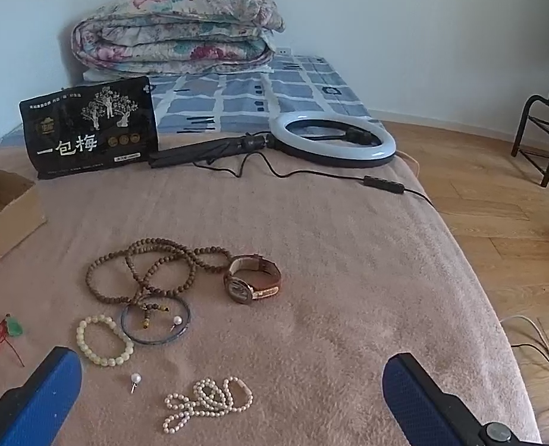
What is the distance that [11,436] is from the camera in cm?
5.6

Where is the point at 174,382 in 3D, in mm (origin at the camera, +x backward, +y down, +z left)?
(-288, 139, 84)

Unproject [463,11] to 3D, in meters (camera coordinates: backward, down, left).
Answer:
(-1.476, -1.087, -1.004)

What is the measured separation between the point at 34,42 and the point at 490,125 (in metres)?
2.24

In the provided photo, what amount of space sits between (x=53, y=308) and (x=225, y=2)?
3.583 feet

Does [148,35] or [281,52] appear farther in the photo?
[281,52]

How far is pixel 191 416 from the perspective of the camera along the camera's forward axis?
0.26 metres

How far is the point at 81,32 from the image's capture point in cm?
103.1

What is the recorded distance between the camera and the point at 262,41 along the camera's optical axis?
1.16 m

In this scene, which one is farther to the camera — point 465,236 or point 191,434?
point 465,236

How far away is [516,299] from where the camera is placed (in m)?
0.84

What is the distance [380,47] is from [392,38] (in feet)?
0.27

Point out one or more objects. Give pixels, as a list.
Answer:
- pearl strand [208, 402]

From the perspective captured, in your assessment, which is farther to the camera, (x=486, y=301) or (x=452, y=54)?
(x=452, y=54)

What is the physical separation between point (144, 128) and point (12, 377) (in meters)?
0.45

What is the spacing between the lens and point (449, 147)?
65.21 inches

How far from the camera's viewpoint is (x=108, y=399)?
26.4 centimetres

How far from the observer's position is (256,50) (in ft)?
3.90
